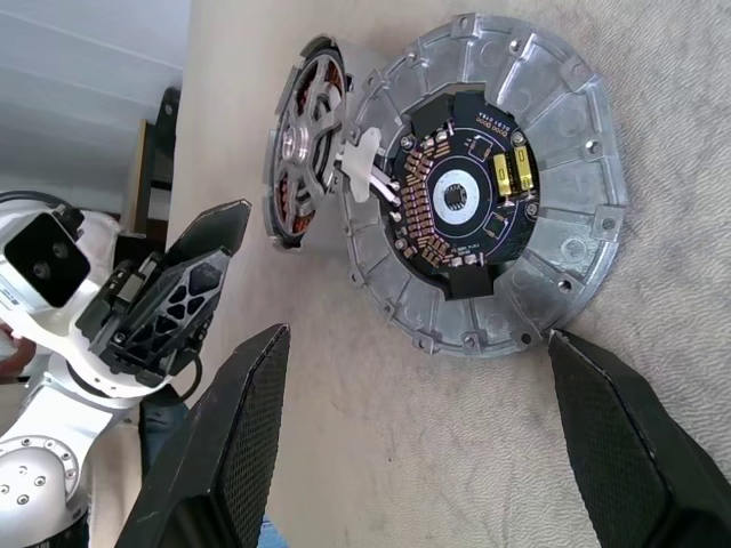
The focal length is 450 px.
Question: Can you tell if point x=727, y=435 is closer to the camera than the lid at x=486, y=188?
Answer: yes

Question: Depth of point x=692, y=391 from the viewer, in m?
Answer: 0.086 m

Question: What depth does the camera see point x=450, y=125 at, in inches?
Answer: 4.7 in

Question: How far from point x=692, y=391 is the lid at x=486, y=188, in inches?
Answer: 2.5 in

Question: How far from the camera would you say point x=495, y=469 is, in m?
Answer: 0.119 m

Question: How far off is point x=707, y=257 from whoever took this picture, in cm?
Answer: 8.5 cm

